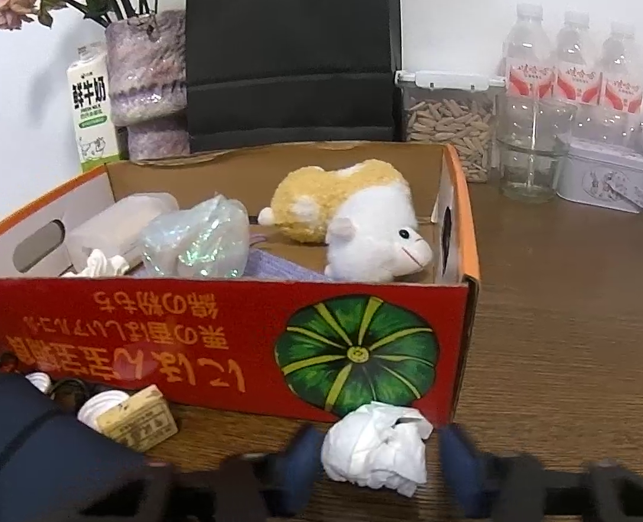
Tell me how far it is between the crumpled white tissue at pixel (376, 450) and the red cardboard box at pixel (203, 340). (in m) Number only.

0.078

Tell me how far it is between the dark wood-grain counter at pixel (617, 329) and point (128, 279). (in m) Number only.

0.259

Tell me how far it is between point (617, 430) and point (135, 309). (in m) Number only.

0.214

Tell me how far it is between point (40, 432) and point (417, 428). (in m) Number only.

0.148

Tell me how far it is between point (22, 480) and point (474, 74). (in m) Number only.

0.603

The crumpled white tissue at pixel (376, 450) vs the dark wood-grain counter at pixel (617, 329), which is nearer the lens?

crumpled white tissue

